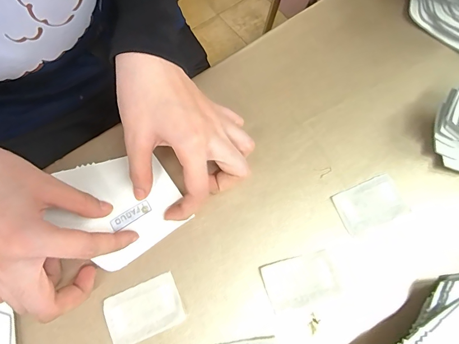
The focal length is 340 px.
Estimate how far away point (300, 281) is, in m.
0.25
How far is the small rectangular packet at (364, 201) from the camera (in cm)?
27.5
